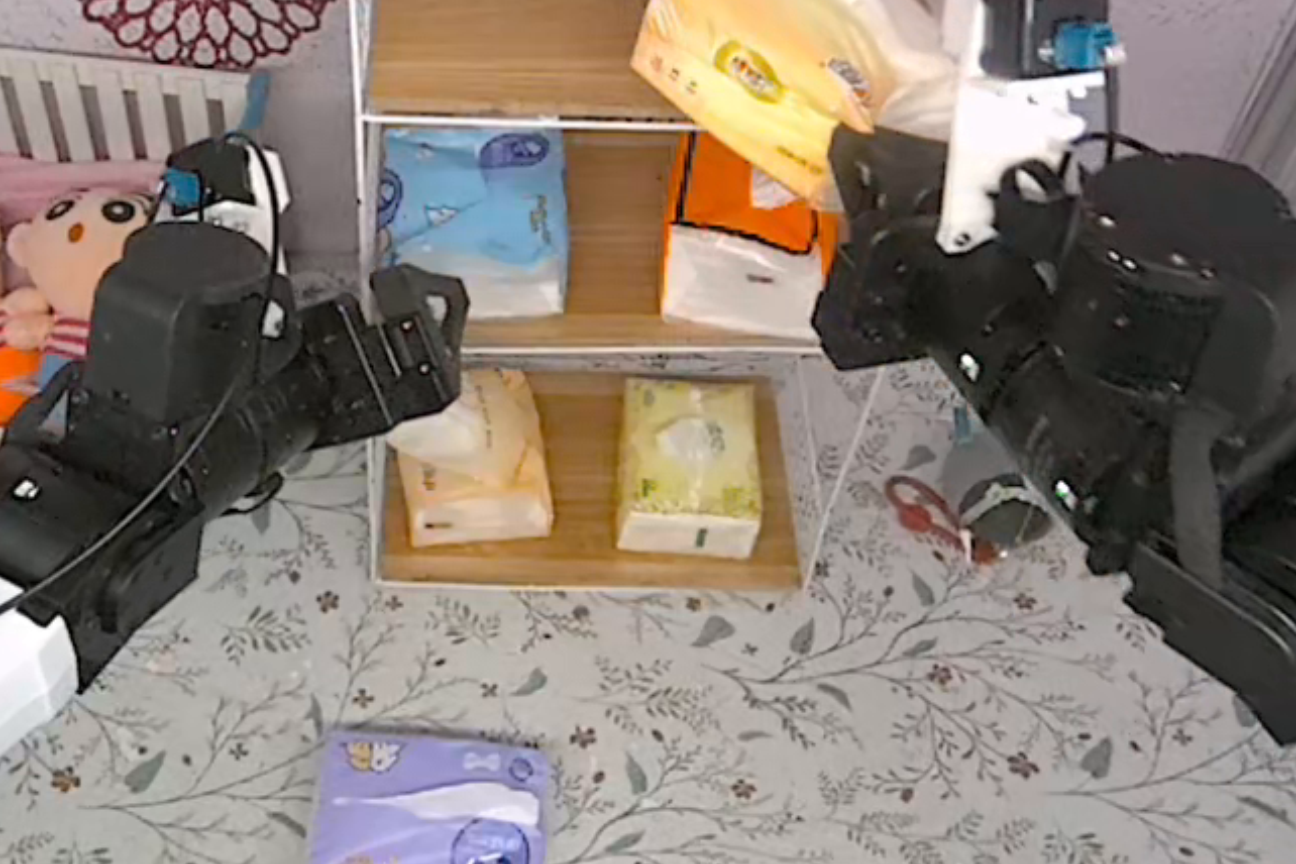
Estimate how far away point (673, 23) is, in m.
0.66
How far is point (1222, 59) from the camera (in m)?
1.15
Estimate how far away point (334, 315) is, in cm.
65.4
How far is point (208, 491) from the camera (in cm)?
59.6
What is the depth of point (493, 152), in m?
0.91
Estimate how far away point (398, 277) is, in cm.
66.4
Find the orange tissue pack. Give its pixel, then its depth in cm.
(721, 269), 80.7 cm
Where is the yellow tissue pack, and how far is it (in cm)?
(792, 43), 61.3 cm
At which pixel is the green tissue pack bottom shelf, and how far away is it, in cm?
(691, 451), 103.2 cm
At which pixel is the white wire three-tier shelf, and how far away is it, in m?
(632, 41), 0.678 m
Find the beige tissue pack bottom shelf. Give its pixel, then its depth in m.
(475, 471), 1.031 m
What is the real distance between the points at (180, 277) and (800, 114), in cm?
26.2
